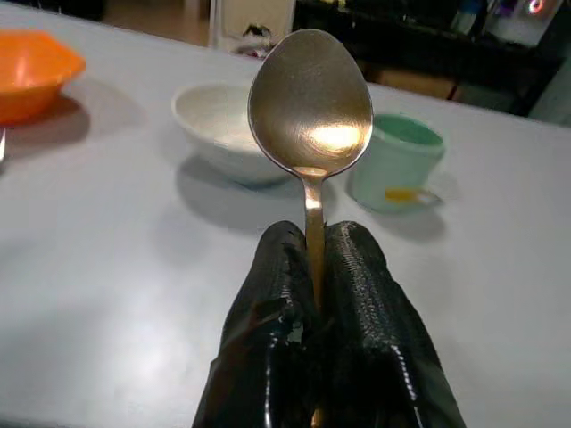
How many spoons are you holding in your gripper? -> One
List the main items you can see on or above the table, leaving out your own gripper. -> Spoon, white bowl, green cup, orange bowl
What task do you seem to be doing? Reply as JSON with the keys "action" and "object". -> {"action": "holding up", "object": "spoon"}
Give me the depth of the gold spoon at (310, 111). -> Along the camera's viewing axis, the gold spoon at (310, 111) is 12.5 cm out.
